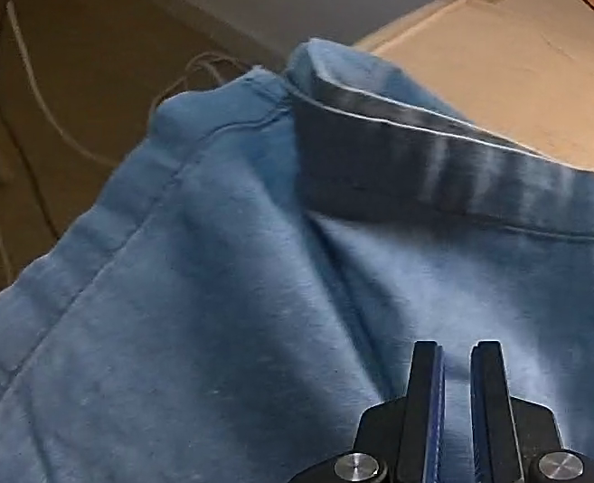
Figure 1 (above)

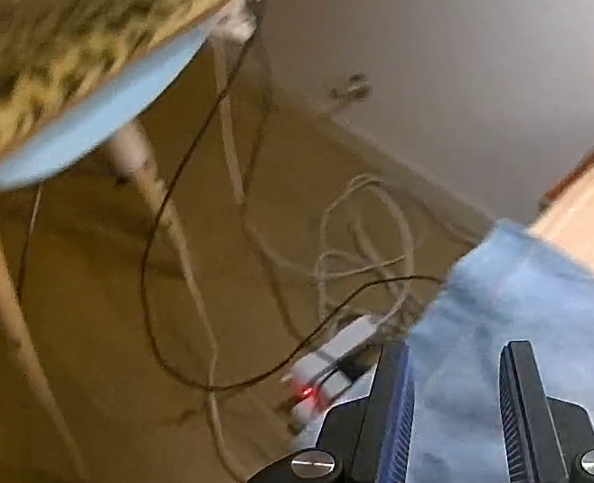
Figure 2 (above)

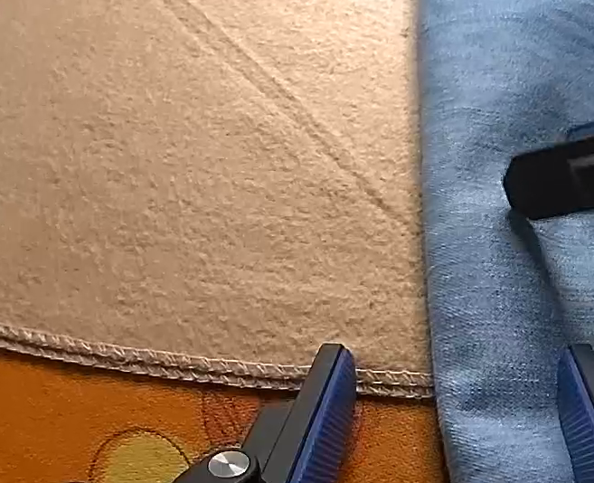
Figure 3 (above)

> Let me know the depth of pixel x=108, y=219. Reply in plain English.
Pixel x=108, y=219 appears at a camera distance of 14.6 centimeters.
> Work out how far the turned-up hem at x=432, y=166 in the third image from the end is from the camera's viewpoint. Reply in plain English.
The turned-up hem at x=432, y=166 in the third image from the end appears at a camera distance of 17.1 centimeters.
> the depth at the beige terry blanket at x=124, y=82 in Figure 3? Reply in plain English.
The range from the camera to the beige terry blanket at x=124, y=82 in Figure 3 is 17.4 centimeters.
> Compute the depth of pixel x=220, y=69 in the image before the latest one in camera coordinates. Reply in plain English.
From the lens, pixel x=220, y=69 in the image before the latest one is about 119.9 centimeters away.
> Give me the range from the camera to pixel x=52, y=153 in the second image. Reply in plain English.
The distance between the lens and pixel x=52, y=153 in the second image is 33.0 centimeters.
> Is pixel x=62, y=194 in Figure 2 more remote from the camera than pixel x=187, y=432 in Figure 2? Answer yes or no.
yes
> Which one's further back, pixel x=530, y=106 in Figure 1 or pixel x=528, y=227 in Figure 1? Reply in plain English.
For pixel x=530, y=106 in Figure 1 versus pixel x=528, y=227 in Figure 1, the deeper object is pixel x=530, y=106 in Figure 1.
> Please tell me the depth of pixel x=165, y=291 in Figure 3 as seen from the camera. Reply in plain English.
Along the camera's viewing axis, pixel x=165, y=291 in Figure 3 is 13.5 centimeters out.
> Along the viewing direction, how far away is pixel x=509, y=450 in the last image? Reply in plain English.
From where the picture was taken, pixel x=509, y=450 in the last image is about 9.4 centimeters away.
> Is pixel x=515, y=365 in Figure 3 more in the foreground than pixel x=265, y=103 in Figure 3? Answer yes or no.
yes
